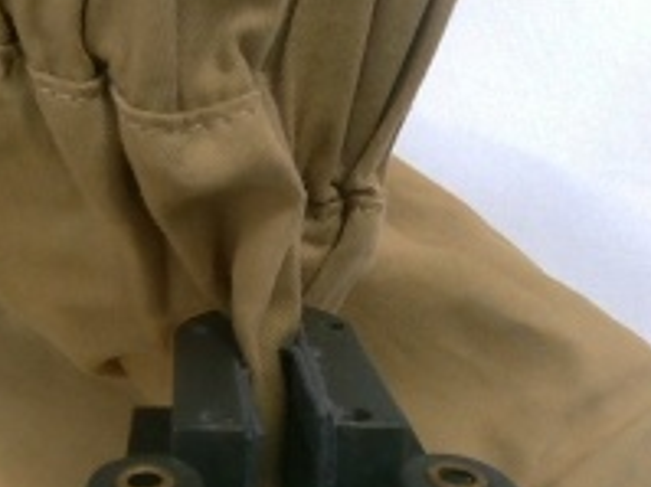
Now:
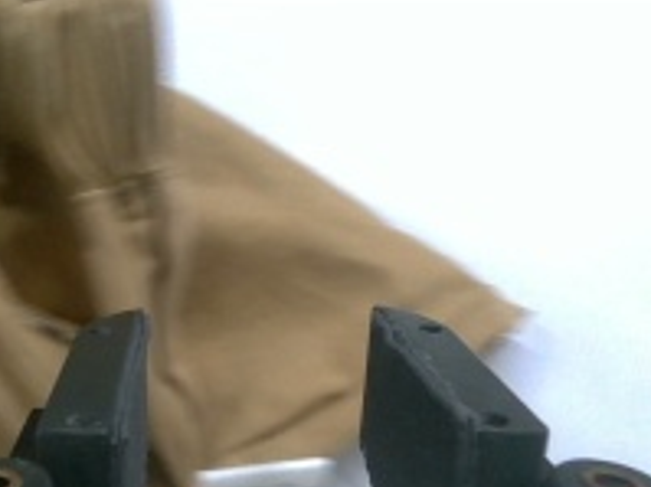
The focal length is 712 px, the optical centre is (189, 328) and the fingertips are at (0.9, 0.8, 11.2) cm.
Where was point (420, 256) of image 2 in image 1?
[611, 331]
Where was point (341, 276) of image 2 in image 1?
[504, 341]
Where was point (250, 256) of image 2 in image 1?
[386, 298]
